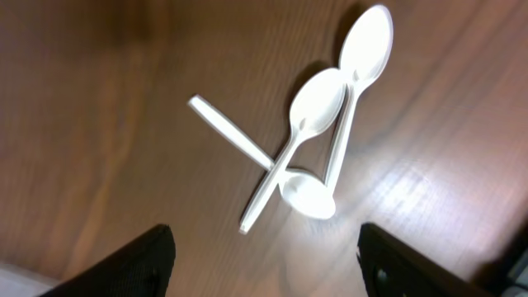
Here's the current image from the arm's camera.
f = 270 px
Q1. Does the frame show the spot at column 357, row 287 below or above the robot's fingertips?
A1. Below.

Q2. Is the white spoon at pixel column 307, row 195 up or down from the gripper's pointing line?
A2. Down.

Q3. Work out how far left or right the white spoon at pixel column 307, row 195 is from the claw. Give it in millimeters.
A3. Right 43 millimeters.

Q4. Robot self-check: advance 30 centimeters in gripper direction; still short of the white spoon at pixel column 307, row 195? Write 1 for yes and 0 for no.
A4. 0

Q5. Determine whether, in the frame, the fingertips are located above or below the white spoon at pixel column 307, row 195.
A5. Below.

